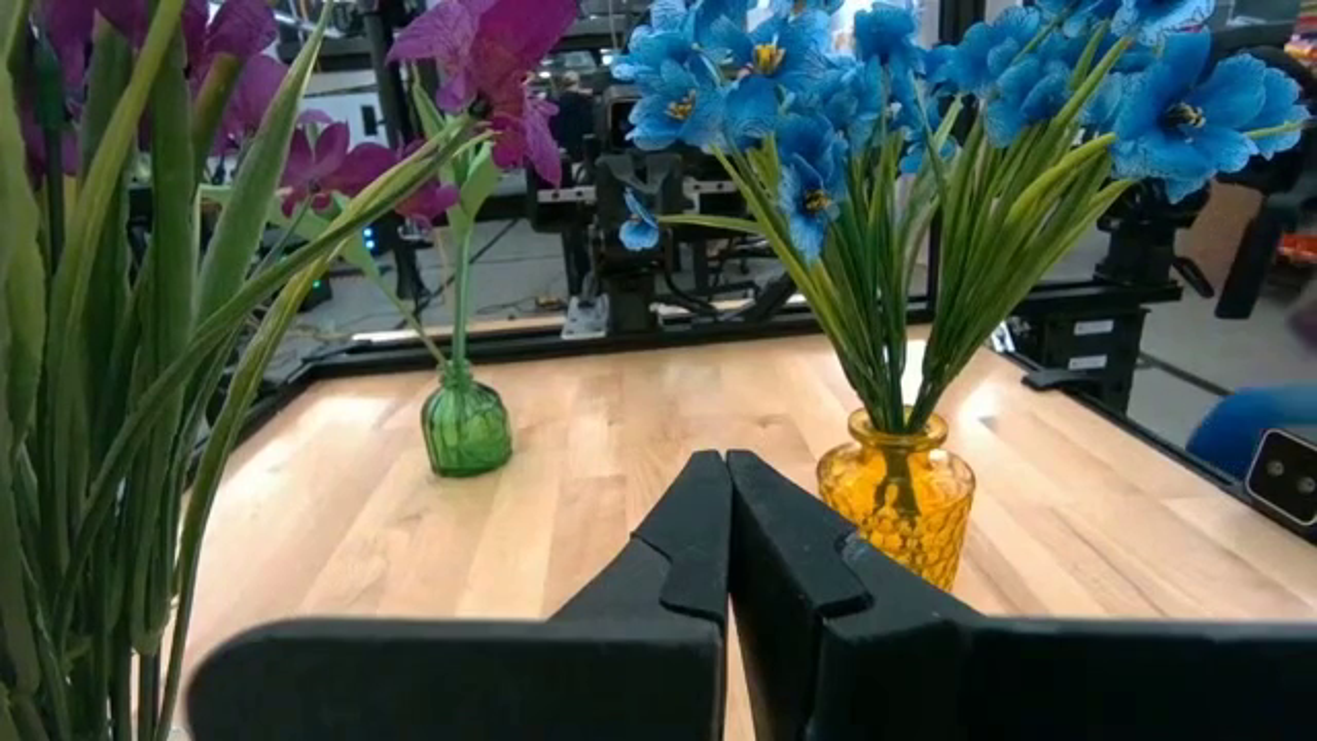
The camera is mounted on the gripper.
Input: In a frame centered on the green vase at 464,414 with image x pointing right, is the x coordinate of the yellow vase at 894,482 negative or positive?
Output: positive
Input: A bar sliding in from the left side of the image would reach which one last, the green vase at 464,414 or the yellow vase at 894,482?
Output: the yellow vase
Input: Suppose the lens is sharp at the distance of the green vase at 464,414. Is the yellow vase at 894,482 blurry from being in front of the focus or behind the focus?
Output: in front of the focus
